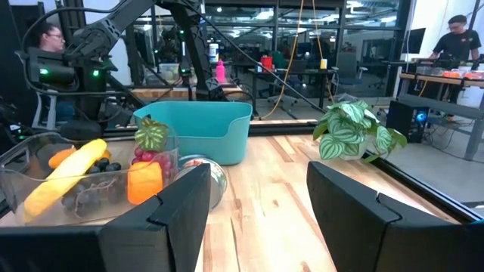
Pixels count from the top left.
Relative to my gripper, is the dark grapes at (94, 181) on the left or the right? That's left.
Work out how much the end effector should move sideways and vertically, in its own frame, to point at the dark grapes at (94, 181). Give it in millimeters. Shift 233 millimeters to the left and 142 millimeters down.
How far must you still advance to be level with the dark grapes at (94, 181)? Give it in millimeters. It's 227 millimeters.
